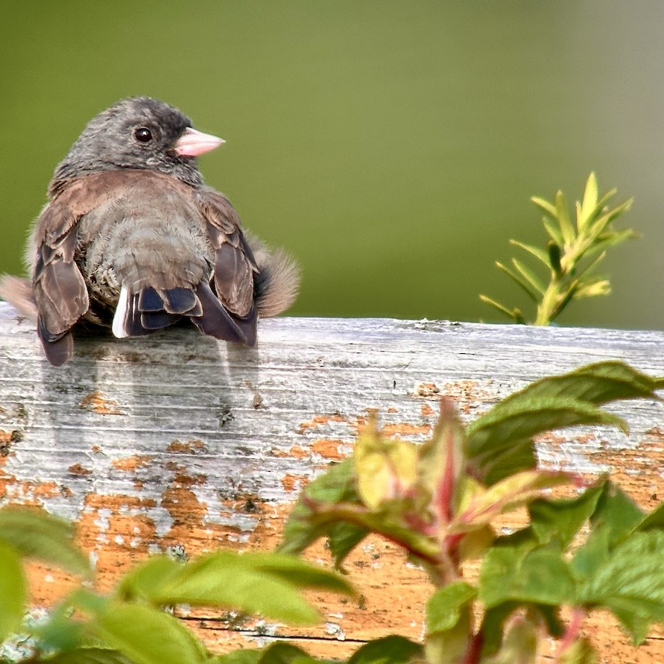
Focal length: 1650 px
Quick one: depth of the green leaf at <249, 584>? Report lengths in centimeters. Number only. 41.9
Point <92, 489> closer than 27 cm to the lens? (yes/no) No
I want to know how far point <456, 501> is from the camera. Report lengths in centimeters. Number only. 43.4
